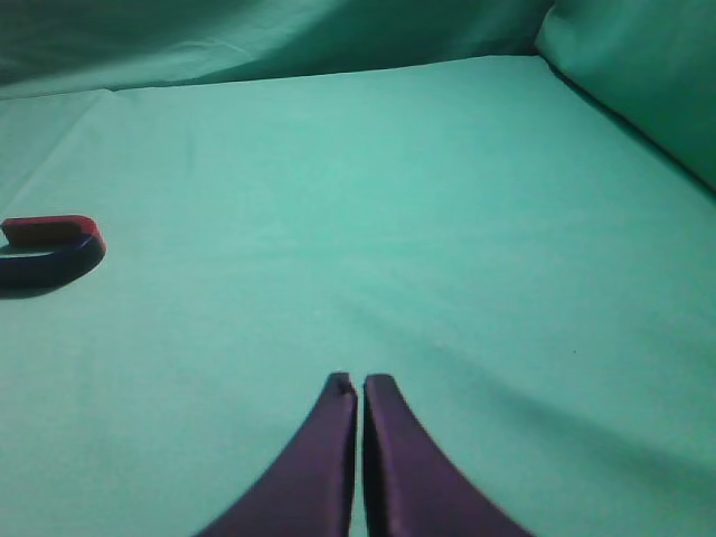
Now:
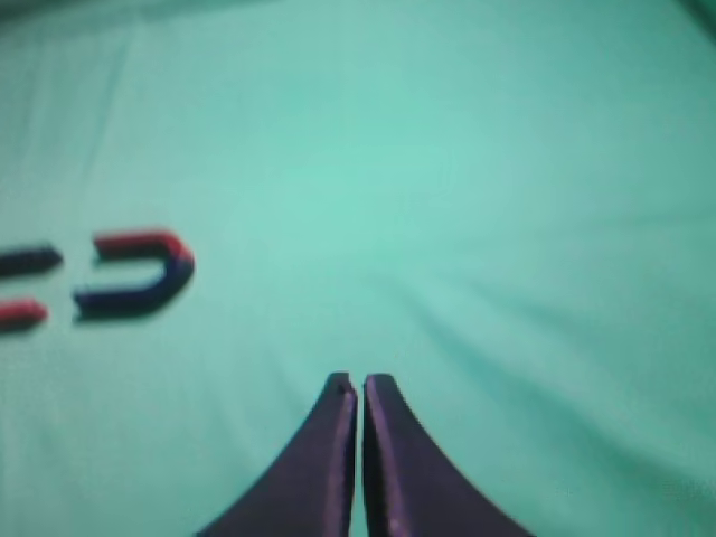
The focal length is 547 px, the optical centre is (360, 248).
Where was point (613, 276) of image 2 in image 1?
[523, 252]
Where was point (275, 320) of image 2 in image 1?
[159, 283]
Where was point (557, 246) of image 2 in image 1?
[468, 229]
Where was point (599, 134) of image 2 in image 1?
[507, 156]
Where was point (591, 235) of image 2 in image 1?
[501, 222]
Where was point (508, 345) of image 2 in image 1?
[415, 304]
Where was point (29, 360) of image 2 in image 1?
out of view
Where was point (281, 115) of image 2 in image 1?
[205, 133]
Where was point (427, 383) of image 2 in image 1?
[324, 336]
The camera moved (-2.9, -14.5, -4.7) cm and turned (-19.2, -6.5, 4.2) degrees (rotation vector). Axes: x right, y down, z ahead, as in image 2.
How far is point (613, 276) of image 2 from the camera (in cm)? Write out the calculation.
Same point in image 1: (523, 252)
Lens distortion: small
Corrected for the turn = (523, 252) rotated by (19.2, 6.5, -4.2) degrees = (599, 42)
Parallax in y = 42 - 276 = -234 px
Pixels from centre = 42 - 248 = -206 px
Depth = (focal length × move down - pixels from centre × move ahead) / parallax = (547 × (-14.5) - (-206) × (-4.7)) / (-234) = (-7931.5 - 968.2) / (-234) = -8899.7 / (-234) = 38.0 cm
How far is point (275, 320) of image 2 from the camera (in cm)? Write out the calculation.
Same point in image 1: (159, 283)
Lens distortion: small
Corrected for the turn = (159, 283) rotated by (19.2, 6.5, -4.2) degrees = (219, 111)
Parallax in y = 111 - 320 = -209 px
Pixels from centre = 111 - 248 = -137 px
Depth = (focal length × move down - pixels from centre × move ahead) / parallax = (547 × (-14.5) - (-137) × (-4.7)) / (-209) = (-7931.5 - 643.9) / (-209) = -8575.4 / (-209) = 41.0 cm
